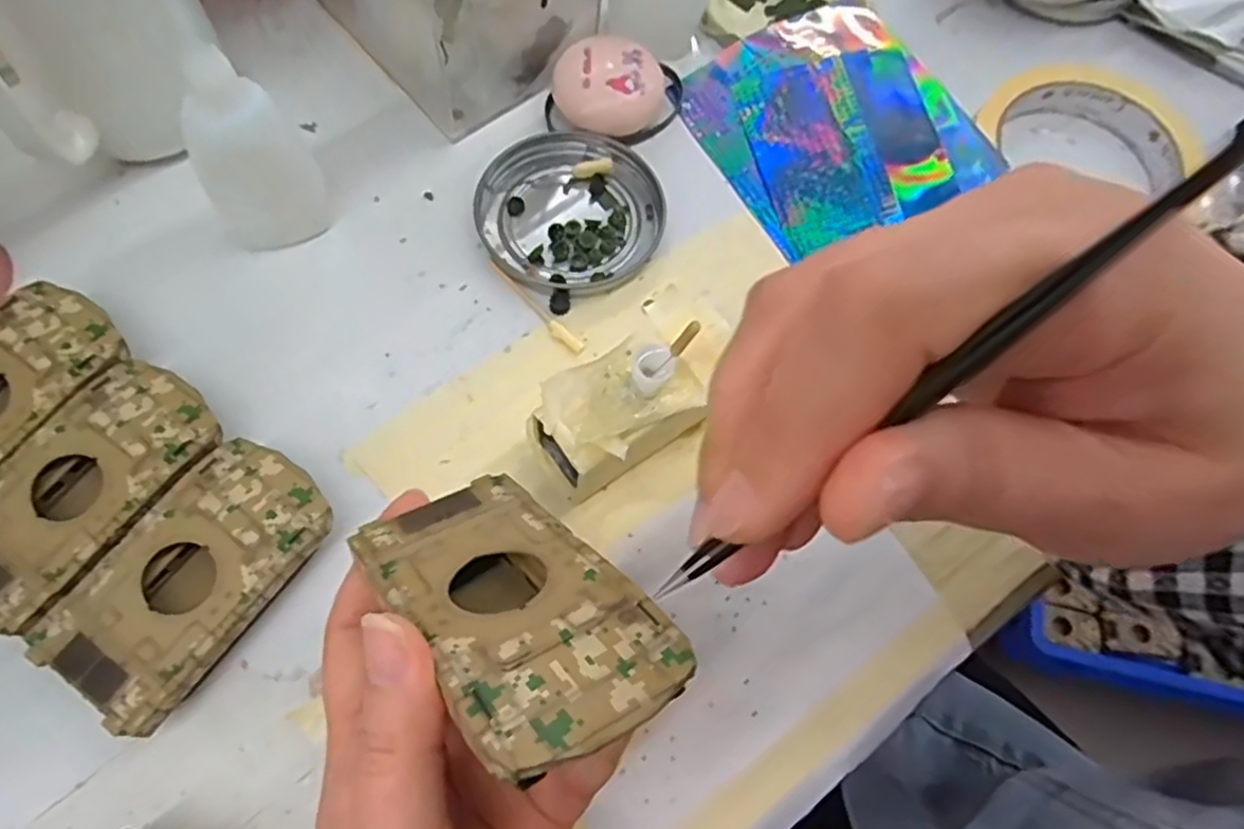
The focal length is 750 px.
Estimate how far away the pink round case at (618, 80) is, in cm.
33.6
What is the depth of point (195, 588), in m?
0.248
